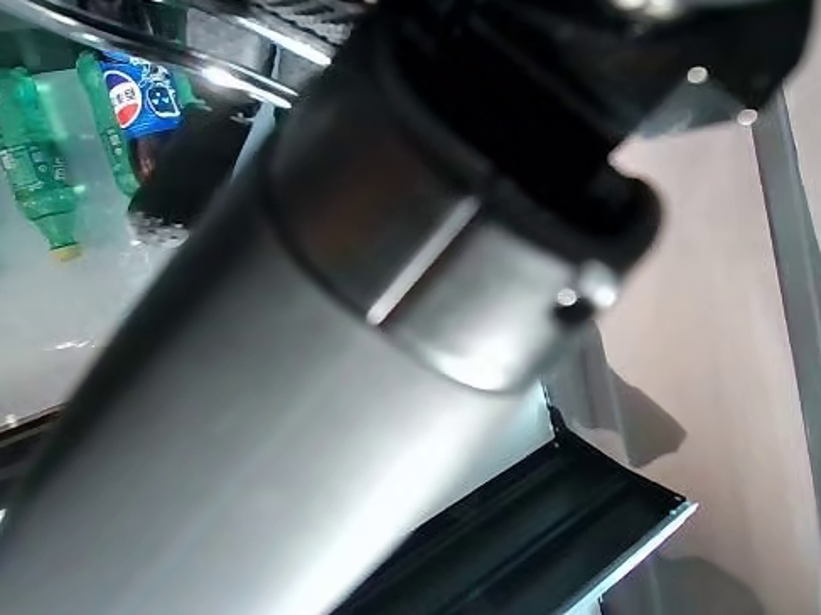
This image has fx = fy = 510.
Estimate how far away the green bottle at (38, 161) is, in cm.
57.1
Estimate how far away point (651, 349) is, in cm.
100.5
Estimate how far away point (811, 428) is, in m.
0.78
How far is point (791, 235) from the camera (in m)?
0.72
